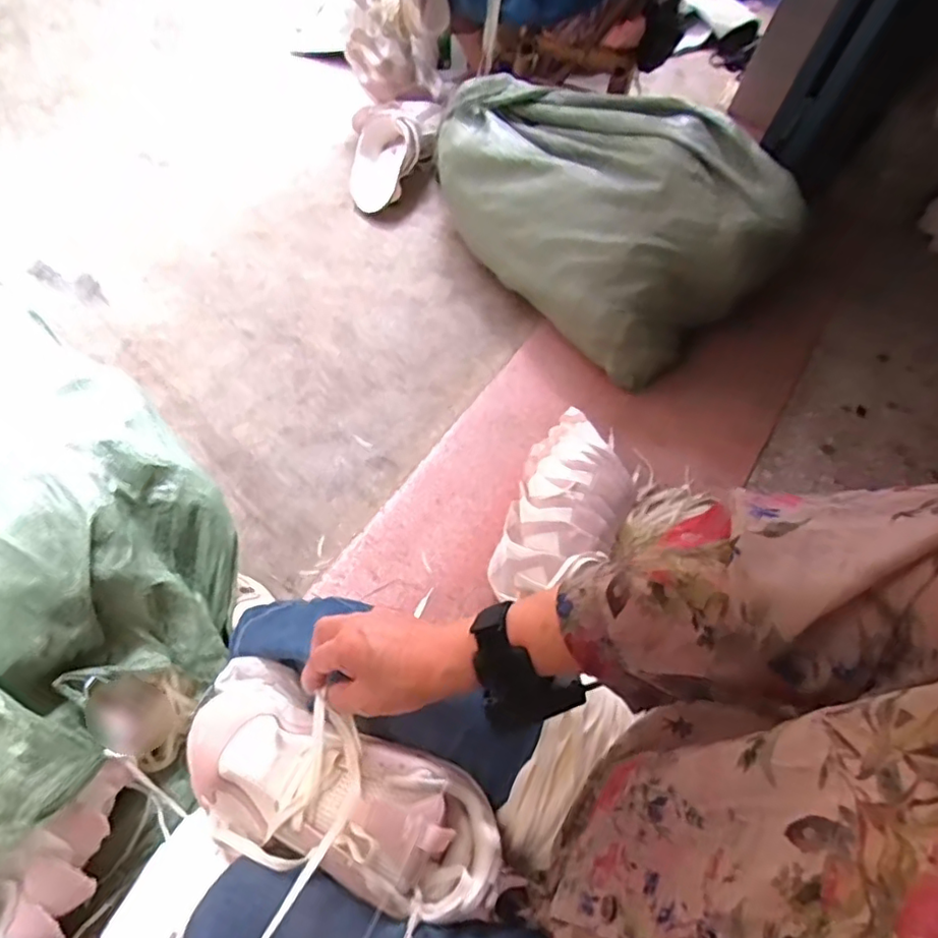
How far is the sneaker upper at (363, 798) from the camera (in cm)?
43.7
